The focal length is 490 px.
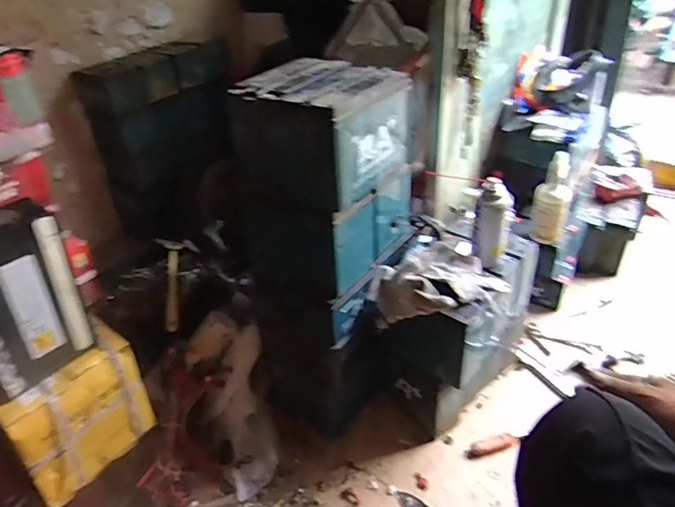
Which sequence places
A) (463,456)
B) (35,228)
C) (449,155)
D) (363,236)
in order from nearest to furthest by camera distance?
(35,228) < (363,236) < (463,456) < (449,155)

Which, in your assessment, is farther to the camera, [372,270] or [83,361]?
[372,270]

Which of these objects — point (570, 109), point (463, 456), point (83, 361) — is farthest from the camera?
point (570, 109)

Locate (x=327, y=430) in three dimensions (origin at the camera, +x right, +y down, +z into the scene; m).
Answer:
(-0.024, 0.378, 1.079)

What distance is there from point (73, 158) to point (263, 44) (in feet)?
2.123

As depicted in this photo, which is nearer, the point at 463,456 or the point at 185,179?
the point at 463,456

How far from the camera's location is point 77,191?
1.249m

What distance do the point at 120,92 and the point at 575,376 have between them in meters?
1.244

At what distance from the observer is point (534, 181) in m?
1.360

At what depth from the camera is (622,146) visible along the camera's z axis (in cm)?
178.3

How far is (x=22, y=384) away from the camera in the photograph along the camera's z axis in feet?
2.225

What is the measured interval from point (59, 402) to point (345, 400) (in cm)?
59.3

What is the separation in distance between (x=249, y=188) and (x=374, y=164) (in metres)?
0.258

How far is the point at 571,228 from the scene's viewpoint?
132.2 cm

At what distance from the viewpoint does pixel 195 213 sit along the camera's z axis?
1260 millimetres

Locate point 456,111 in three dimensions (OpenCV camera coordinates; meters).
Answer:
(0.271, -0.326, 1.125)

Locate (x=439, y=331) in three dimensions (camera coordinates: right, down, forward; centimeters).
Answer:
(20.1, 15.4, 101.4)

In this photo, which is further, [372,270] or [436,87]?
[436,87]

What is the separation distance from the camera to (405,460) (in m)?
1.033

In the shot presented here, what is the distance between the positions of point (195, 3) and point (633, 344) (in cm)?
144.2

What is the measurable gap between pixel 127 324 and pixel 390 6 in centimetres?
93.1

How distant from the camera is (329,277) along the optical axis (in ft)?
2.954

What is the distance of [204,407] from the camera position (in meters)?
1.039
